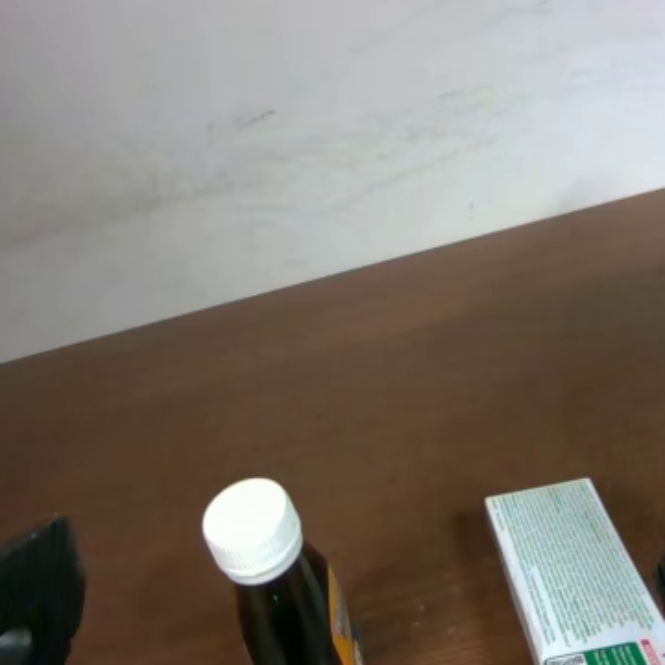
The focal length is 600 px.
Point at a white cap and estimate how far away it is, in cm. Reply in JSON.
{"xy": [250, 518], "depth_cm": 17.3}
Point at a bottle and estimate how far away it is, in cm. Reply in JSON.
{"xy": [294, 619], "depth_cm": 18.6}
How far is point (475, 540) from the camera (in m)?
0.306
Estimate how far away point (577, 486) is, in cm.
28.8
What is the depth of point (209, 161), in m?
0.582
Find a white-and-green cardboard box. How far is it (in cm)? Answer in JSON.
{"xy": [586, 608], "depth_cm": 23.3}
